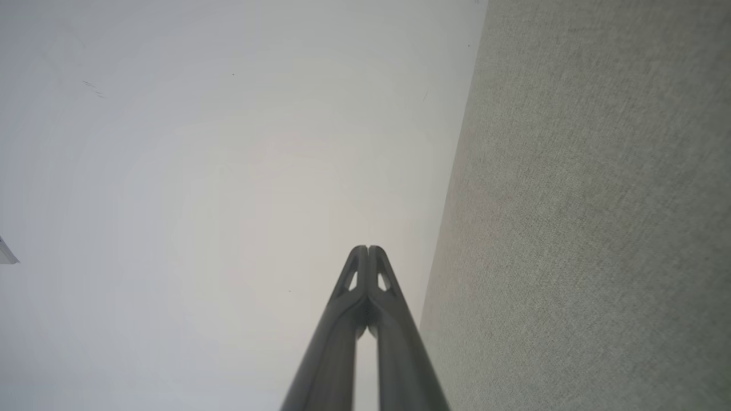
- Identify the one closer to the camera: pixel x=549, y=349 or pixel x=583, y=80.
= pixel x=583, y=80
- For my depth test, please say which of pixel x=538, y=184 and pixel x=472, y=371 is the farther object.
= pixel x=472, y=371
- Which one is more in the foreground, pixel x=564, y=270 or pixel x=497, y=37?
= pixel x=564, y=270
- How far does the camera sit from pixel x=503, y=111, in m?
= 0.25
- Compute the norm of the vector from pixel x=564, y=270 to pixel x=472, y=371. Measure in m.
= 0.20
